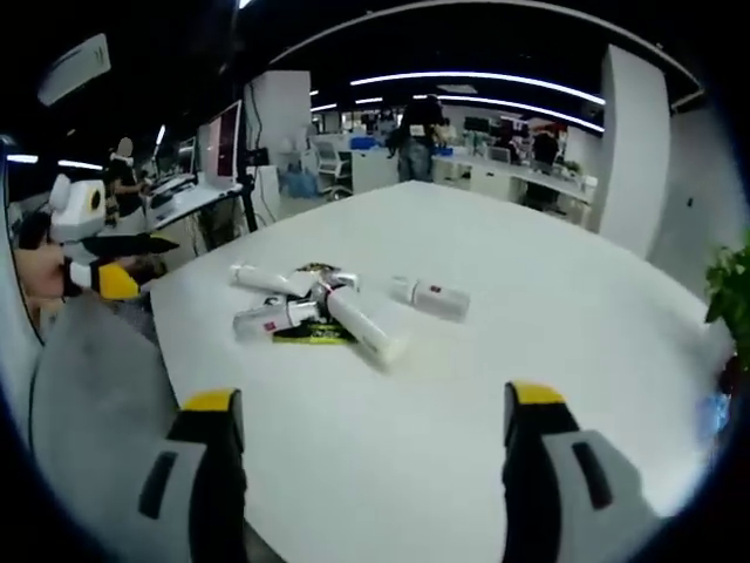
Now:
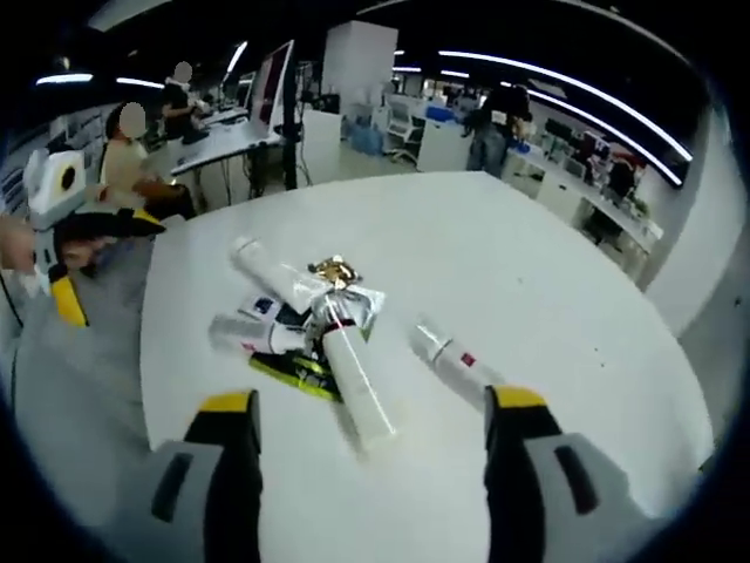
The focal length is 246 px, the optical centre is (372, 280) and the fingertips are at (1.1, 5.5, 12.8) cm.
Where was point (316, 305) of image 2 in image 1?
[314, 287]
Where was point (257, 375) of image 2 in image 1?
[280, 346]
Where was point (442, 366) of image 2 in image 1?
[419, 301]
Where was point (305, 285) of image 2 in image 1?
[299, 279]
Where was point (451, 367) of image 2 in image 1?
[425, 298]
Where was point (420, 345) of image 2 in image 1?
[398, 294]
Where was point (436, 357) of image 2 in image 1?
[413, 296]
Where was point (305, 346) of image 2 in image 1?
[315, 313]
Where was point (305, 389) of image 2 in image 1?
[322, 343]
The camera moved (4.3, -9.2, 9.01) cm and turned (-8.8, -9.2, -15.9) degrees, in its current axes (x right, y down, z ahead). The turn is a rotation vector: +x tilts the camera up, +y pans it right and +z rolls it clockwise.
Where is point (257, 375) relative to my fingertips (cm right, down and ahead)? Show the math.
Match in image 1: (280, 346)
Lens distortion: too large to triangulate
Depth ≈ 22.9 cm
Right of the camera ≈ -12.4 cm
Down from the camera ≈ 10.3 cm
From the fingertips = (right, down, depth) − fingertips = (-12.4, 10.3, 22.9) − (1.1, 5.5, 12.8) = (-13.5, 4.8, 10.1) cm
Between the fingers? no
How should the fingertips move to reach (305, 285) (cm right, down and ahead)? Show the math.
Match in image 1: (299, 279)
Lens distortion: small
Corrected for the turn = (299, 279) rotated by (8.8, 9.2, 15.9) degrees = (347, 228)
Disparity in y = 228 − 285 = -57 px
Pixels from centre = 228 − 280 = -52 px
Depth = (focal length × move down − pixels from centre × move ahead) / disparity = (246 × (-9.2) − (-52) × 9.01) / (-57) = (-2263.2 − (-468.52)) / (-57) = -1794.68 / (-57) = 31.5 cm
Right of the camera ≈ -8.9 cm
Down from the camera ≈ 0.7 cm
From the fingertips = (right, down, depth) − fingertips = (-8.9, 0.7, 31.5) − (1.1, 5.5, 12.8) = (-10.0, -4.8, 18.7) cm
Between the fingers? no
